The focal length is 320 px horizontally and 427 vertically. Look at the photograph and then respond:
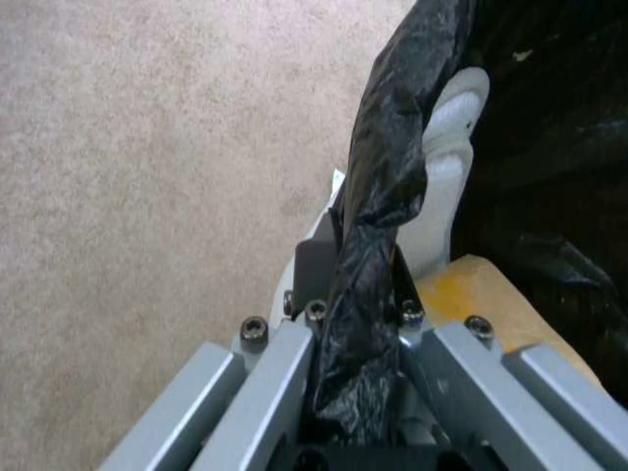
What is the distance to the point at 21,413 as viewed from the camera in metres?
0.309

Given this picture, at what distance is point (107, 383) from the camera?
335 millimetres

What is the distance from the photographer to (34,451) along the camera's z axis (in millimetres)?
302

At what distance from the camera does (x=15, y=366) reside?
0.318 m

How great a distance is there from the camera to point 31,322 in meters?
0.333

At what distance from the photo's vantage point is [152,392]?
344 mm

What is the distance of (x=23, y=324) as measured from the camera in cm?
33.0

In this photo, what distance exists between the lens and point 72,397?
32.3 centimetres
